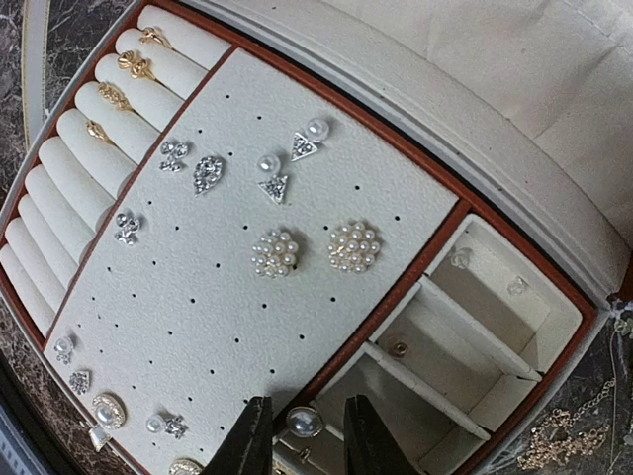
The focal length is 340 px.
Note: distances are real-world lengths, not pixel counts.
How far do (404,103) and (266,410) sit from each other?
9.5 centimetres

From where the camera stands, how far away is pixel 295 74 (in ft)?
0.32

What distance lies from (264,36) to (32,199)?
12.4cm

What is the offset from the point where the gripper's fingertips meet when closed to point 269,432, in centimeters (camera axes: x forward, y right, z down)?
(-1.9, -1.0, -0.4)

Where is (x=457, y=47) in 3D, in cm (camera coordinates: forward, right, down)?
(8.1, 4.4, -5.5)

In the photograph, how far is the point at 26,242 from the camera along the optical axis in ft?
0.39

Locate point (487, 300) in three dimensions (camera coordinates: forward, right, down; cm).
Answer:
(10.3, 6.1, 2.1)

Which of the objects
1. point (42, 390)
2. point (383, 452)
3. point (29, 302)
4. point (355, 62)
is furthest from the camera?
point (42, 390)

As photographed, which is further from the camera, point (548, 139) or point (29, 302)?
point (29, 302)

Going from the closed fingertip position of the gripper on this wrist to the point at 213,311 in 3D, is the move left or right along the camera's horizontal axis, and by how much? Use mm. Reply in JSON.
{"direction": "left", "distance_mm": 29}

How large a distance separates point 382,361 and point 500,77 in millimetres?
89

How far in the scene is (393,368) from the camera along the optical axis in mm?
91

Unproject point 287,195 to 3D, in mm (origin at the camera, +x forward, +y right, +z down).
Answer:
(97, -6, -12)

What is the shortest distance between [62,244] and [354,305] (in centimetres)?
11.6

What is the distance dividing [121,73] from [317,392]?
5.44 inches

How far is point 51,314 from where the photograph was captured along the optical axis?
115mm

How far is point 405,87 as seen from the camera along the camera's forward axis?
0.307 ft

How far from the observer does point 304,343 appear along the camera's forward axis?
0.312 ft

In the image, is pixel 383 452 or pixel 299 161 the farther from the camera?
pixel 299 161

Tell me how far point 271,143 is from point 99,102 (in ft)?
0.27

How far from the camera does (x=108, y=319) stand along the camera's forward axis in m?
0.11

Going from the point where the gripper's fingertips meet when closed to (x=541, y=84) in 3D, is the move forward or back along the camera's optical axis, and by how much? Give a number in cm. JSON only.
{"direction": "back", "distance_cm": 2.3}

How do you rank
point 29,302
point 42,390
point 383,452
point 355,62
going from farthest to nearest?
point 42,390 → point 29,302 → point 355,62 → point 383,452

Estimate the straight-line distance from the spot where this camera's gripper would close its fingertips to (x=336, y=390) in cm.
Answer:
1.7

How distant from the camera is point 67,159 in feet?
0.38

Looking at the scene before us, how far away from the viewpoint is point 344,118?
0.315ft
